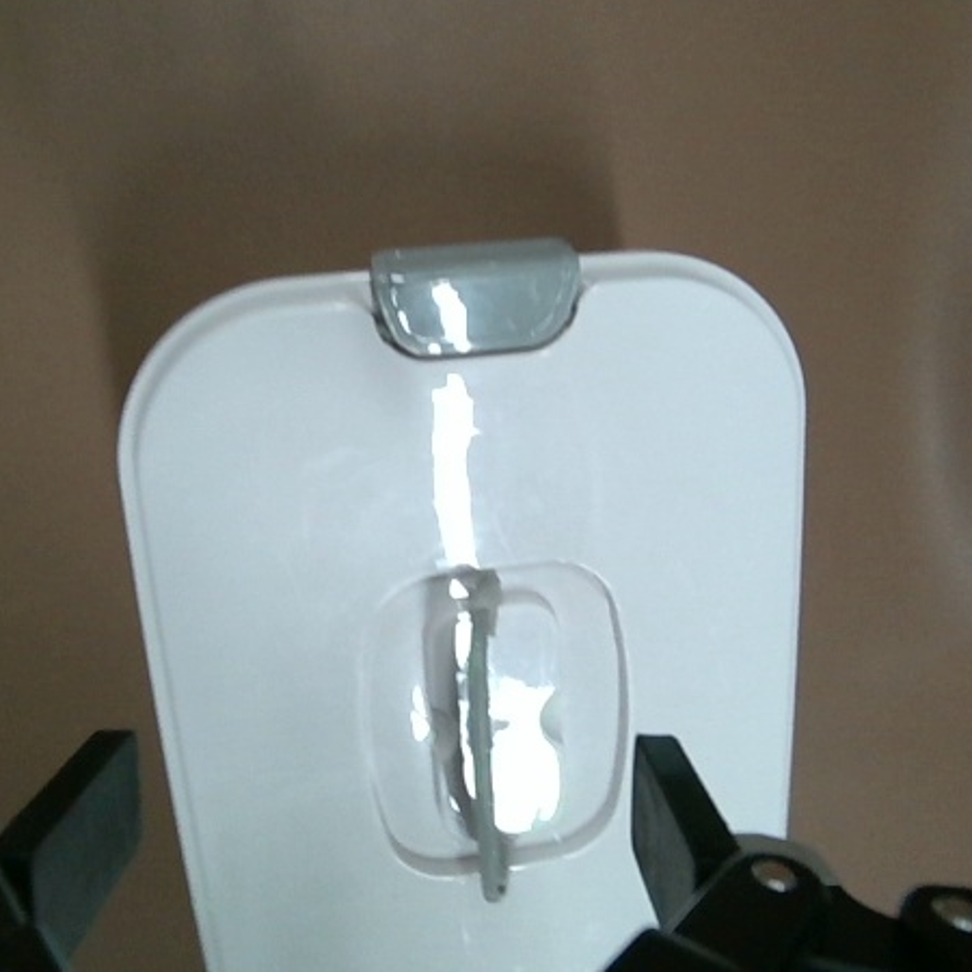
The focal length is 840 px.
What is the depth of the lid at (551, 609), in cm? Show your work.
Real span ~ 23.6 cm
Edge pixels: (143, 609), (795, 609)
Span in the image = 795 - 143 = 652 px
Depth = focal length * real span / span in the image = 840 * 23.6 / 652 = 30.4 cm
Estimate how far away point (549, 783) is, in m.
0.32
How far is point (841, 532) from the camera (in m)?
0.48
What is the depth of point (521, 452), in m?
0.28
